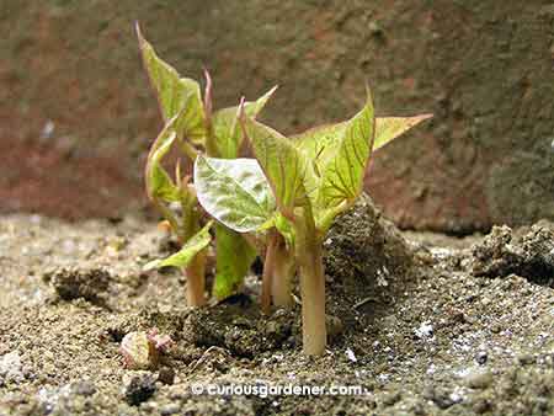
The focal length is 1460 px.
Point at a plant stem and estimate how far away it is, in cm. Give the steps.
Position in the image: (312, 286)
Endpoints: (307, 209), (315, 355)
Size in the image = sqrt((315 - 307)^2 + (355 - 209)^2) = 146 px
Physical size ≈ 3.3 cm
Distance from the camera = focal length * physical size / size in the image = 1460 * 3.3 / 146 = 33.0 cm
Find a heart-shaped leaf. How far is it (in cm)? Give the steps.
Position in the image: (347, 160)
Endpoints: (328, 208), (369, 94)
Size in the image = sqrt((369 - 328)^2 + (208 - 94)^2) = 121 px
Physical size ≈ 2.6 cm
Distance from the camera = focal length * physical size / size in the image = 1460 * 2.6 / 121 = 31.4 cm
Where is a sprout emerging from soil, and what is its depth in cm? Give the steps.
Position in the image: (179, 190)
Endpoints: (137, 25), (203, 303)
Size in the image = sqrt((203 - 137)^2 + (303 - 25)^2) = 286 px
Physical size ≈ 7.2 cm
Distance from the camera = focal length * physical size / size in the image = 1460 * 7.2 / 286 = 36.8 cm
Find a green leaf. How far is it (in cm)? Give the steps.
Position in the image: (334, 133)
Endpoints: (298, 148), (431, 116)
Size in the image = sqrt((431 - 298)^2 + (148 - 116)^2) = 137 px
Physical size ≈ 3.2 cm
Distance from the camera = focal length * physical size / size in the image = 1460 * 3.2 / 137 = 34.1 cm
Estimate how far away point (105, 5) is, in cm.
47.0
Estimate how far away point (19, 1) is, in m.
0.485
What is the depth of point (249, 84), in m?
0.452
